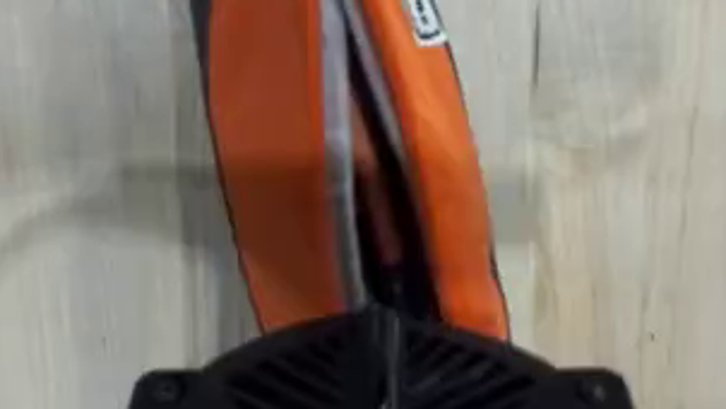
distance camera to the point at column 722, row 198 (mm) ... 356
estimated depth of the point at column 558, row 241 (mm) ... 348
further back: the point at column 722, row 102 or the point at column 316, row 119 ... point at column 722, row 102
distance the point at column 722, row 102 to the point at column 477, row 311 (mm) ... 159
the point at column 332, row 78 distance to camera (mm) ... 240
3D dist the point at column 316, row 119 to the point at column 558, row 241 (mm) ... 143
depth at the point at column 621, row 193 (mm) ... 350
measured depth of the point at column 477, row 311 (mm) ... 261
